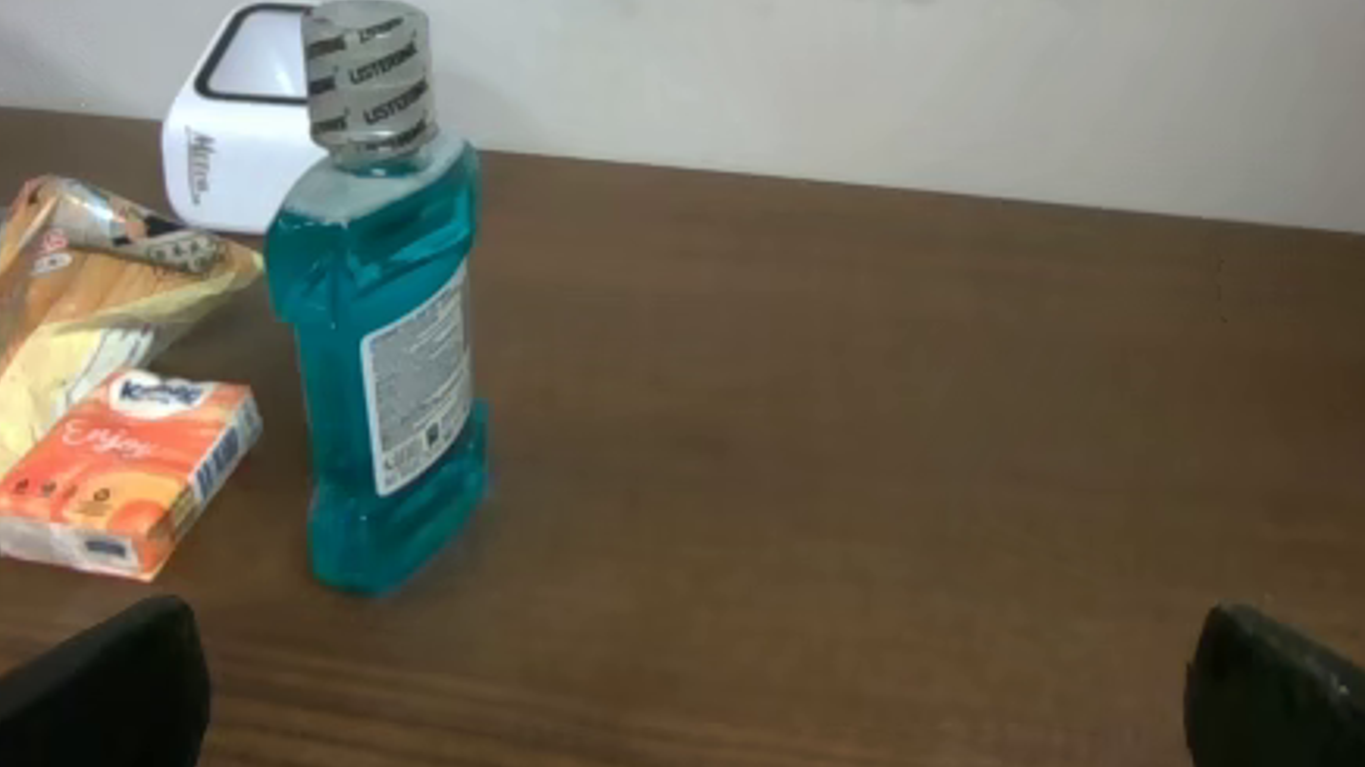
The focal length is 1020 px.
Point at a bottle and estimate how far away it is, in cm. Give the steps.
Location: (377, 220)
Edge pixels: (274, 299), (465, 294)
Apparent size = sqrt((465 - 274)**2 + (299 - 294)**2) = 191 px
True size ~ 5.4 cm
Distance from the camera = focal length * true size / apparent size = 1020 * 5.4 / 191 = 28.8 cm
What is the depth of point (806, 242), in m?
0.555
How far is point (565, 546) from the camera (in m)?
0.344
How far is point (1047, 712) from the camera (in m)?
0.296
